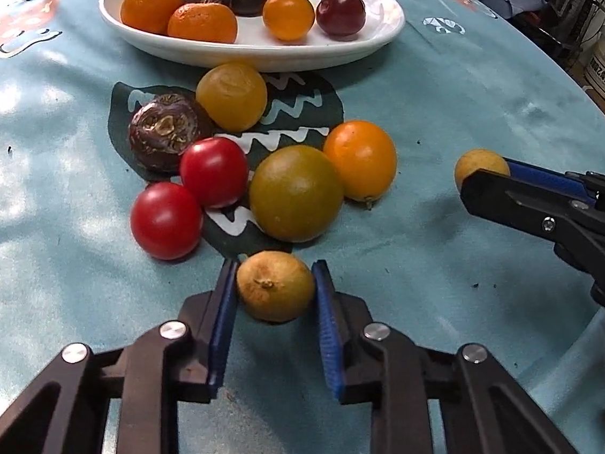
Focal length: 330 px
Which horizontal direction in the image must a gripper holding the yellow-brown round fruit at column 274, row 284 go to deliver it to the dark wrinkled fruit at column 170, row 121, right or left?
Left

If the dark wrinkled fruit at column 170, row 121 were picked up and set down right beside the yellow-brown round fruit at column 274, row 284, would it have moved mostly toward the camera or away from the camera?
Toward the camera

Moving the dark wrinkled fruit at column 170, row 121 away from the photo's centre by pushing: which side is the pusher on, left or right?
Right

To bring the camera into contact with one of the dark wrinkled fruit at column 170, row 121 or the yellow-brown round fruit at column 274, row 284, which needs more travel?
The dark wrinkled fruit

